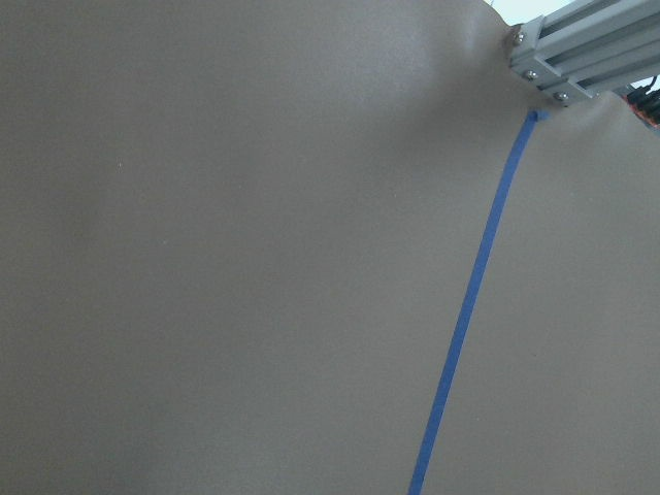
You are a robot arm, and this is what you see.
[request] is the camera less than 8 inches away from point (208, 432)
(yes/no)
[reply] no
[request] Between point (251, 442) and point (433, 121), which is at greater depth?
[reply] point (433, 121)
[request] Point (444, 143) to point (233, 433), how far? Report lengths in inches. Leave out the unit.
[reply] 9.0
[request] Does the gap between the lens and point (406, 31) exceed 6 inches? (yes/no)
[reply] yes
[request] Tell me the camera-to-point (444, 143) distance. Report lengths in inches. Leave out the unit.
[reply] 12.8
